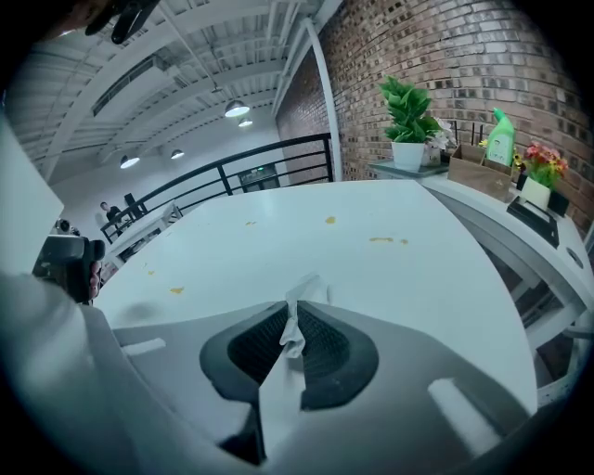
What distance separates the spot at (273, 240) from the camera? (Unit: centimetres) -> Looks like 21.2 cm.
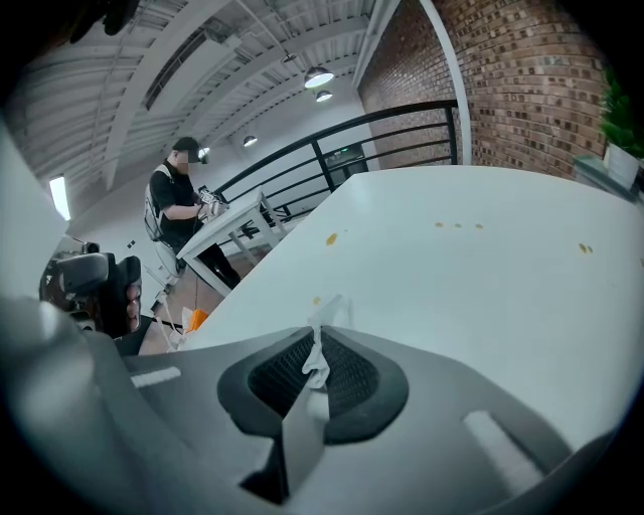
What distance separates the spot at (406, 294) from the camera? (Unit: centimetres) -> Looks like 10.9 cm.
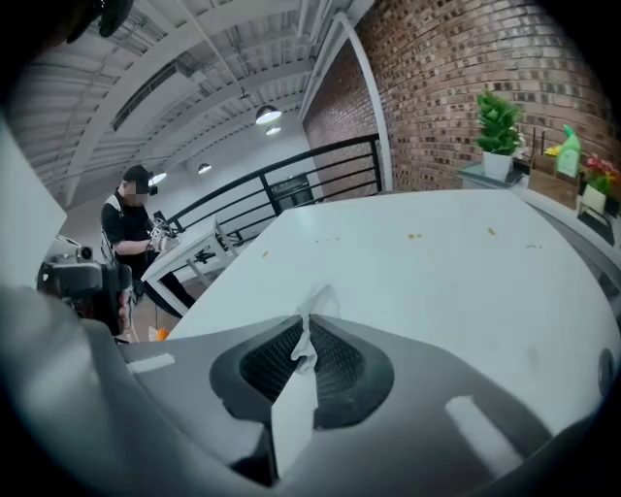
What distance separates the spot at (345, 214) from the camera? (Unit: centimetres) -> Looks like 38.7 cm.
